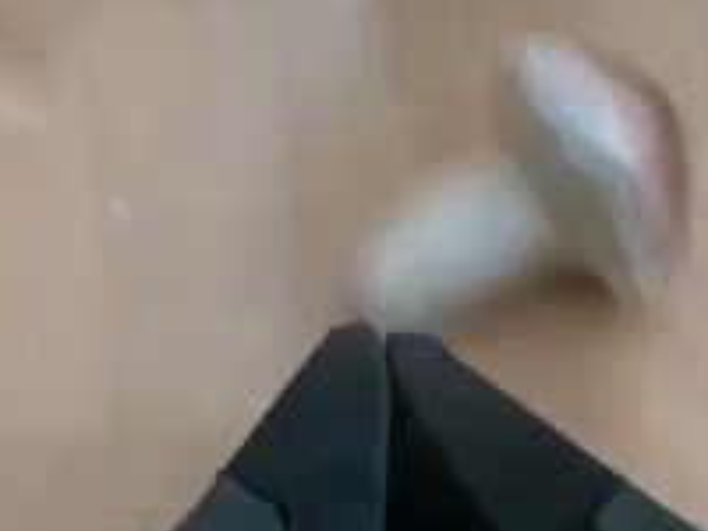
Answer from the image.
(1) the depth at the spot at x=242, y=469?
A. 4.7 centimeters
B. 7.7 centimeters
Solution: B. 7.7 centimeters
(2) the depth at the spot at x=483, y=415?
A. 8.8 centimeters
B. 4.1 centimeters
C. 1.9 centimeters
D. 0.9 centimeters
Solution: A. 8.8 centimeters
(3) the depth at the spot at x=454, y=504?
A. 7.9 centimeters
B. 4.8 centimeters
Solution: A. 7.9 centimeters
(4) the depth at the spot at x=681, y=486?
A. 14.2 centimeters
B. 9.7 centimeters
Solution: A. 14.2 centimeters
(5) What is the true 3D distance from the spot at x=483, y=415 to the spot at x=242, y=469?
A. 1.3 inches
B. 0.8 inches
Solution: B. 0.8 inches
